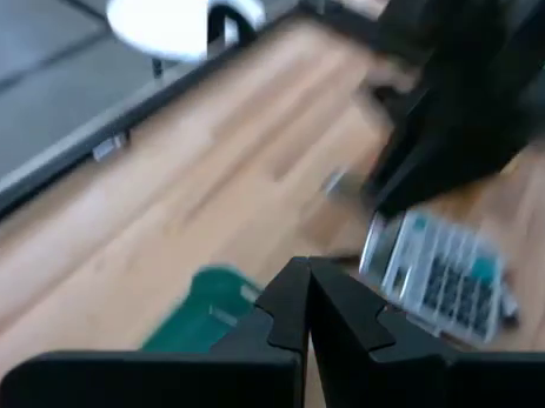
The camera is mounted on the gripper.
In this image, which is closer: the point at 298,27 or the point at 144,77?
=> The point at 298,27.
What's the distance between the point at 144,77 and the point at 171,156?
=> ~156.0 cm.
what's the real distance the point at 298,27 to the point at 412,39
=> ~48.7 cm.
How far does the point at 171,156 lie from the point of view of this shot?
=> ~46.0 cm.
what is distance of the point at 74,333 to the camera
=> ~33.5 cm.
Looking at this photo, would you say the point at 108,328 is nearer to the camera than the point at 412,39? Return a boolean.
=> False
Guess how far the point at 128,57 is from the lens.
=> ~190.9 cm.
